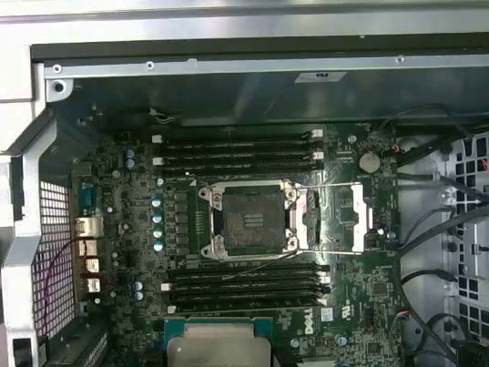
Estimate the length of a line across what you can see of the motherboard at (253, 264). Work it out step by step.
True size ≈ 30.2 cm
Edges: (82, 269), (395, 261)
Size in pixels = sqrt((395 - 82)^2 + (269 - 261)^2) = 313 px
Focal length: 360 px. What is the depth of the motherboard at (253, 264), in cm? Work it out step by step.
Distance = focal length * true size / size in pixels = 360 * 30.2 / 313 = 34.7 cm
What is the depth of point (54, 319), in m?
0.263
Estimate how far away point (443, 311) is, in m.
0.372
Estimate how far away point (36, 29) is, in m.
0.355
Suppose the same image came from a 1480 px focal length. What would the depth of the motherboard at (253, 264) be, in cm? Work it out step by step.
Distance = focal length * true size / size in pixels = 1480 * 30.2 / 313 = 142.8 cm
